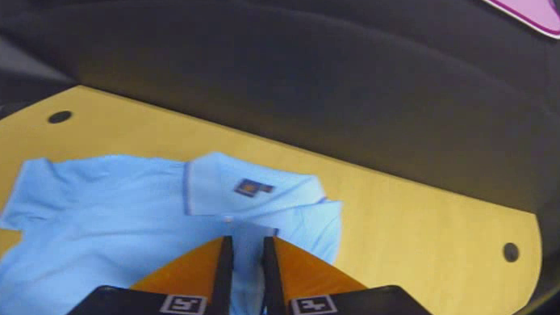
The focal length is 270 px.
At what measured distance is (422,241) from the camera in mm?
309

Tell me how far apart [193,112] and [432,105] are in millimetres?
376

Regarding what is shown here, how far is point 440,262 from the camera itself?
0.280 m

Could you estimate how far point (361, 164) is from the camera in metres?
0.406

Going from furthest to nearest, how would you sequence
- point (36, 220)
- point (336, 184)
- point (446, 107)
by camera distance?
point (336, 184) > point (446, 107) > point (36, 220)

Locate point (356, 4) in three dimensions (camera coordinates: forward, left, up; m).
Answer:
(0.206, -0.082, 0.168)

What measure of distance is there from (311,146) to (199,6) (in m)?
0.283

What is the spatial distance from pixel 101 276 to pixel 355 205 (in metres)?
0.326

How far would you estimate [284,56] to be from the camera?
0.288 meters

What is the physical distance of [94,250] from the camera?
0.651 ft

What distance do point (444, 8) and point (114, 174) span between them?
0.434m

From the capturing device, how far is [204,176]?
0.308 metres

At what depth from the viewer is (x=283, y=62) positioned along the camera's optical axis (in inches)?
11.65

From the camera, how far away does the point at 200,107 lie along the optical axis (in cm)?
41.0

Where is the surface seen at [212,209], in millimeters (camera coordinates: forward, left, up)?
(277, 74, -68)

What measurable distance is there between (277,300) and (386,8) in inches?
10.76

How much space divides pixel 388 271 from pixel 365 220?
89mm

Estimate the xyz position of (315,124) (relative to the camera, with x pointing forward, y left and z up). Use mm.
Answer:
(369, -53, 53)

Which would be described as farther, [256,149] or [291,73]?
[256,149]

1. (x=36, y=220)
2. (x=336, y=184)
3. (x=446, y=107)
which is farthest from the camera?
(x=336, y=184)

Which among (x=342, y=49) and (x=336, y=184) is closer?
(x=342, y=49)

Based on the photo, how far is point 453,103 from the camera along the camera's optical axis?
0.262m

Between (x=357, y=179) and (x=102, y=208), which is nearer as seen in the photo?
(x=102, y=208)
